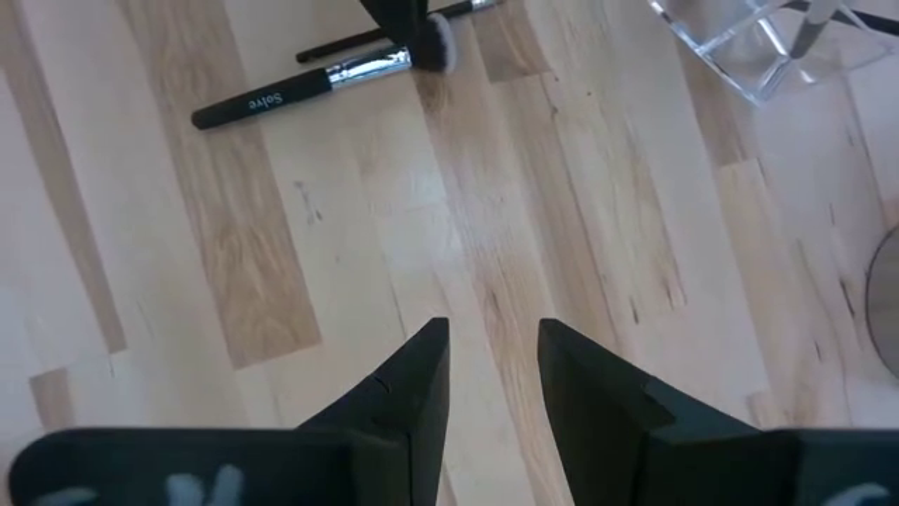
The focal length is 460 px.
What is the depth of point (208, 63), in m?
0.234
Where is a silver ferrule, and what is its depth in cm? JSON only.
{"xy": [385, 62], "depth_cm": 25.1}
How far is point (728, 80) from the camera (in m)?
0.300
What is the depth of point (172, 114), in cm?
23.0
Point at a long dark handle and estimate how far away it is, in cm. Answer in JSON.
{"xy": [306, 85], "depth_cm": 23.8}
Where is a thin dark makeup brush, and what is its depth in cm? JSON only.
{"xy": [357, 42], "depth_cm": 24.9}
